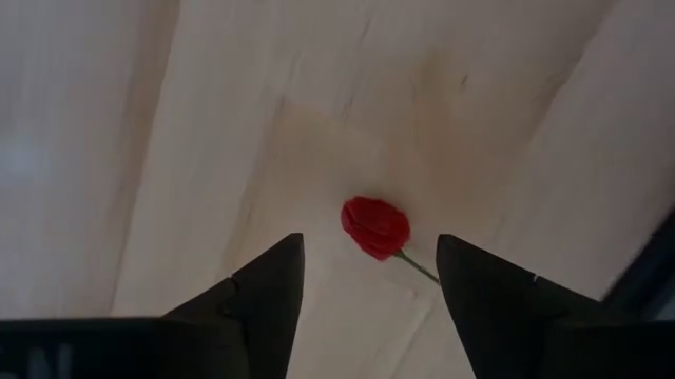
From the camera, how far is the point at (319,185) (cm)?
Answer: roughly 13.9 cm
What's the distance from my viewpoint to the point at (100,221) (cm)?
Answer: roughly 15.7 cm
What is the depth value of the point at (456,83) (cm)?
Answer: roughly 12.2 cm
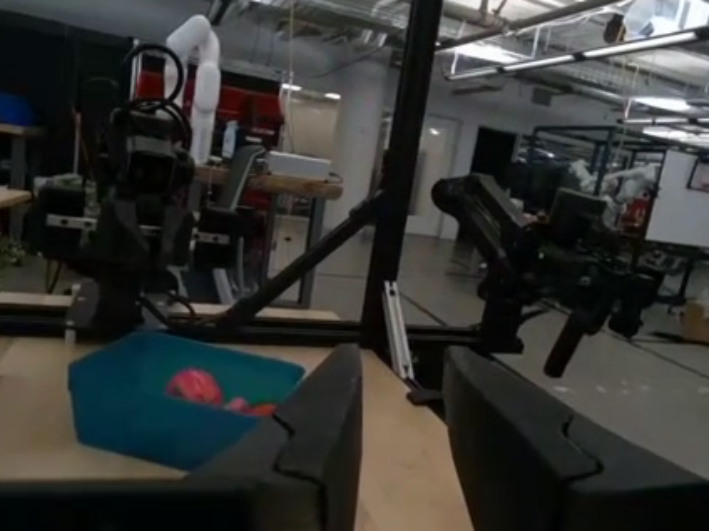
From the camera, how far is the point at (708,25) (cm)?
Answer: roughly 366.0 cm
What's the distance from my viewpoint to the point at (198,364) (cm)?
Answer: roughly 56.7 cm
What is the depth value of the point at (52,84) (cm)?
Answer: roughly 451.5 cm
